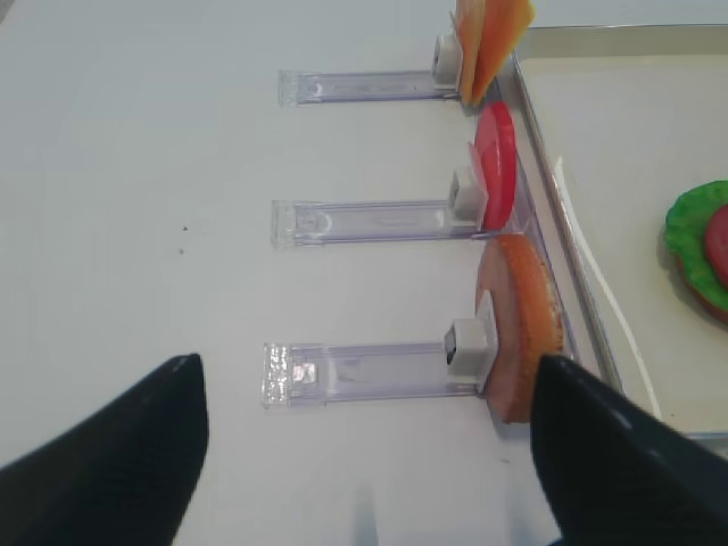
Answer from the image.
Could you check which is nearer to the camera, point (267, 303) or point (22, 173)?
A: point (267, 303)
B: point (22, 173)

A: point (267, 303)

point (80, 68) vs point (84, 179), which is further away
A: point (80, 68)
B: point (84, 179)

A: point (80, 68)

Which object, point (602, 488) or point (456, 253), has more distance to the camera?
A: point (456, 253)
B: point (602, 488)

A: point (456, 253)

Next, the distance between point (22, 173) and point (267, 303).
A: 12 centimeters
B: 48 centimeters
C: 24 centimeters
D: 6 centimeters

C: 24 centimeters

Distance of point (427, 506) from the lens?
A: 29 centimeters
B: 52 centimeters

A: 29 centimeters

From point (84, 179), how far is point (456, 253)?
A: 29 centimeters
B: 57 centimeters

A: 29 centimeters

From point (427, 506), how far is point (602, 488)?
A: 24 centimeters
B: 47 centimeters
C: 33 centimeters

A: 24 centimeters

